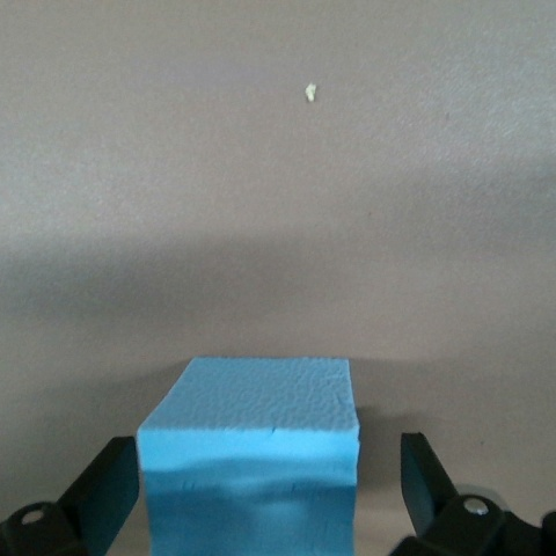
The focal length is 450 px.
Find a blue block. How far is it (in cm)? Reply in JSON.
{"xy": [248, 446], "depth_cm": 11.6}
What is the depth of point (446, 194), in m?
0.156
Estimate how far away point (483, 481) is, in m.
0.175
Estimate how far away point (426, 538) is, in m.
0.090
